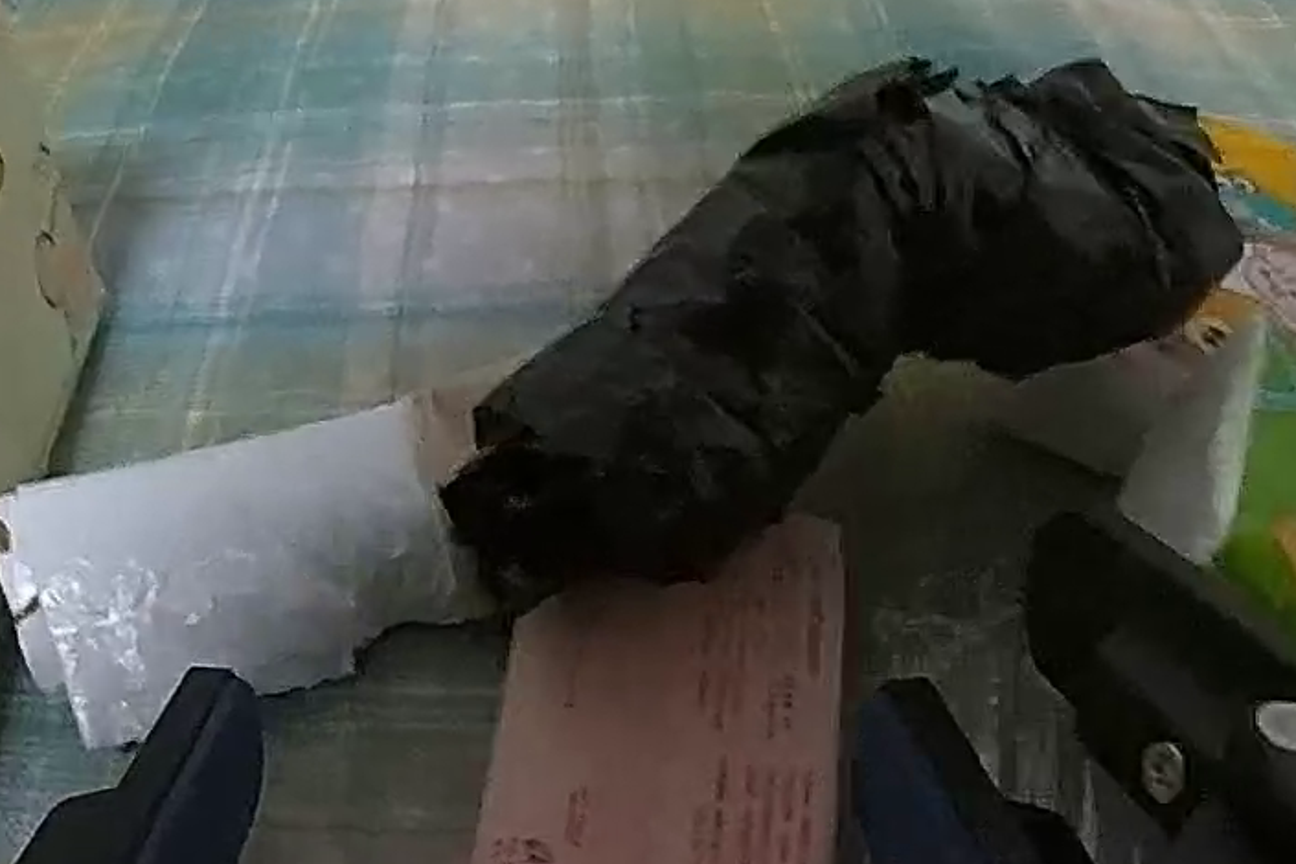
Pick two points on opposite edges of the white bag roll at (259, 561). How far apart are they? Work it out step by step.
True size: about 3.2 cm
Edge pixels: (231, 442), (291, 690)
Apparent size = sqrt((291 - 231)^2 + (690 - 442)^2) = 255 px
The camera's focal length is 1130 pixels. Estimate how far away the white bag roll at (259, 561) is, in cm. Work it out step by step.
Distance from the camera = focal length * true size / apparent size = 1130 * 3.2 / 255 = 14.2 cm
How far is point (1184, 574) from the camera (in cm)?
8.7
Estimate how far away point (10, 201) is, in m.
0.144
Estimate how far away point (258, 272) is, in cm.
19.1
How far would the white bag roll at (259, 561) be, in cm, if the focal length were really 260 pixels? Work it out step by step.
Distance from the camera = focal length * true size / apparent size = 260 * 3.2 / 255 = 3.3 cm
